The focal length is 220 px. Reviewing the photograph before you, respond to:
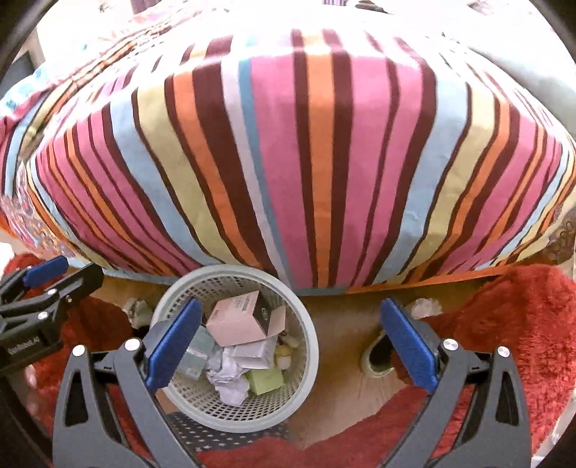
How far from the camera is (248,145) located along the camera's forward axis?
15.8 centimetres

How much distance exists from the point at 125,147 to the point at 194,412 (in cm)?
33.7

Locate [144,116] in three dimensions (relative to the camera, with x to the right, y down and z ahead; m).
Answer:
(-0.122, -0.100, 0.134)

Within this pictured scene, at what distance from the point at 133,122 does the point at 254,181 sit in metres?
0.127

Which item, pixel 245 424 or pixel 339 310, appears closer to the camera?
pixel 245 424

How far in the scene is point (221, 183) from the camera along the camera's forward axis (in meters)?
0.189

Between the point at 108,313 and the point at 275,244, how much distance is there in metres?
0.323

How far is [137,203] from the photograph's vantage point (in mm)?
206

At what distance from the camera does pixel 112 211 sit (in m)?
0.215

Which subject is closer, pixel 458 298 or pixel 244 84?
pixel 244 84

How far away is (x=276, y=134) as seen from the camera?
0.494 ft

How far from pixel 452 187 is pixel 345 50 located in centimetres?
16.0

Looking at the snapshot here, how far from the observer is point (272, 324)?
0.982 ft

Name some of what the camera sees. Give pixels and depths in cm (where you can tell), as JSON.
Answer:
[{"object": "slipper", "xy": [378, 355], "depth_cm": 41.8}, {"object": "wooden floor", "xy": [342, 335], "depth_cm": 46.3}, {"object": "red shaggy rug", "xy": [518, 324]}]

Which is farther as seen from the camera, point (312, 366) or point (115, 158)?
point (312, 366)

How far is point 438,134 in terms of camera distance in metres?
0.135

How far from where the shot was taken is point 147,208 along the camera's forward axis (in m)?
0.211

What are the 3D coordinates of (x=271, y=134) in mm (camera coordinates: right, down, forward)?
(-15, -75, 151)
